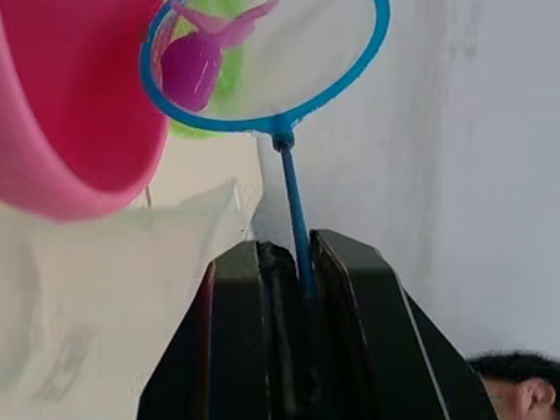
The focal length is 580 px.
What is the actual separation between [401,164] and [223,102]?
0.672 meters

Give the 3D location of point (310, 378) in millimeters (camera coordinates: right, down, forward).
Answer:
(3, 20, 68)

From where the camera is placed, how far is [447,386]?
62 millimetres

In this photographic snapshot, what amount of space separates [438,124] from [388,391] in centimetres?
74.6

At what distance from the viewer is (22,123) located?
12.4cm

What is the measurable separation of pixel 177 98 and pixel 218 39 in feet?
0.081

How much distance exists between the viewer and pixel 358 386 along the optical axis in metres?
0.062

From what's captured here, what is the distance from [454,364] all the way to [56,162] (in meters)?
0.108

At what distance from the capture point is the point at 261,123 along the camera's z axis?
156mm

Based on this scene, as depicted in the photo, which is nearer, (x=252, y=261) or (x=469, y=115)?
(x=252, y=261)

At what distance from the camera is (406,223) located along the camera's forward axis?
847 millimetres

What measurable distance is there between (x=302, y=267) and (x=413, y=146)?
2.407ft

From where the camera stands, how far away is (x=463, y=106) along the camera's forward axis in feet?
2.454

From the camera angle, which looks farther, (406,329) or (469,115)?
(469,115)

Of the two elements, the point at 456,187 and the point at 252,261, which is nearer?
the point at 252,261

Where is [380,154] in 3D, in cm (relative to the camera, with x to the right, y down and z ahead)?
(13.8, -7.7, 80.7)

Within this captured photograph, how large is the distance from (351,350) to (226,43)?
12.6cm

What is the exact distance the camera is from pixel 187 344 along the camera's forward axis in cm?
6.8

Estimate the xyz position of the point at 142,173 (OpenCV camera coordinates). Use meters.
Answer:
(-0.042, -0.011, 0.172)

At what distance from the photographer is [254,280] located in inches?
2.92

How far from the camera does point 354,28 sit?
16.8 cm
